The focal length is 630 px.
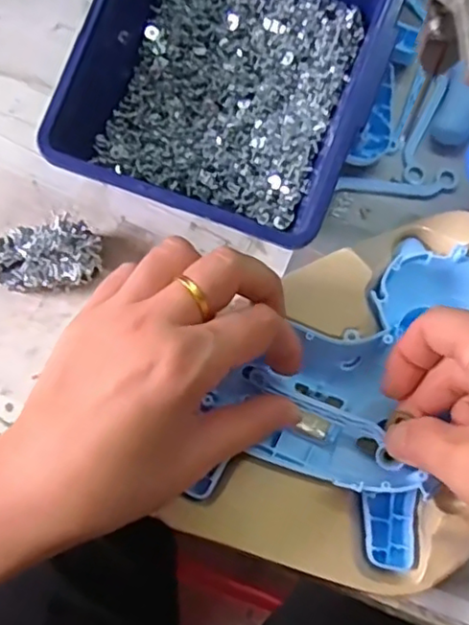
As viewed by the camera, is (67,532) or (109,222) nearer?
(67,532)

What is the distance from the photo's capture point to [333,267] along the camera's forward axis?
0.294 metres

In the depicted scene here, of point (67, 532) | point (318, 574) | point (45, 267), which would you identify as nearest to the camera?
point (67, 532)

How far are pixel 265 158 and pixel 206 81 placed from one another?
0.186ft

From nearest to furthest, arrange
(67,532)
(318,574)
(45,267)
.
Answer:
(67,532)
(318,574)
(45,267)

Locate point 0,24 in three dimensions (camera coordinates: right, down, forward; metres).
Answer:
(-0.141, -0.175, 0.387)

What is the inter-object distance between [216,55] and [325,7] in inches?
2.55

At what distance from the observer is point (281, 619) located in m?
0.459

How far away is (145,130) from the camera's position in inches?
13.68

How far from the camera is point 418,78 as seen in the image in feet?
1.197

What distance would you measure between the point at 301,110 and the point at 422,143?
0.077 m

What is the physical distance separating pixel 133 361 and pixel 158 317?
0.019 metres

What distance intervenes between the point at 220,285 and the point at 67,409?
0.074 m

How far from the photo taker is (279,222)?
334 millimetres

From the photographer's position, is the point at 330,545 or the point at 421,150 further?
the point at 421,150

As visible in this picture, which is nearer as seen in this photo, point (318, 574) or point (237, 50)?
point (318, 574)

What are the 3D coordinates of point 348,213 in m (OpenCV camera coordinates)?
(0.065, -0.057, 0.353)

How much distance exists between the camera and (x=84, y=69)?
1.043 ft

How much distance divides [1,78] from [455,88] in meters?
0.267

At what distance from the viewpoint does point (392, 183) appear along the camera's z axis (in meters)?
0.356

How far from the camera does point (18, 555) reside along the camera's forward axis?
227 mm

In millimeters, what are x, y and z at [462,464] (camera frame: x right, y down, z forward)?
(81, 54, 218)

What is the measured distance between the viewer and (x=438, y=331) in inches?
9.66
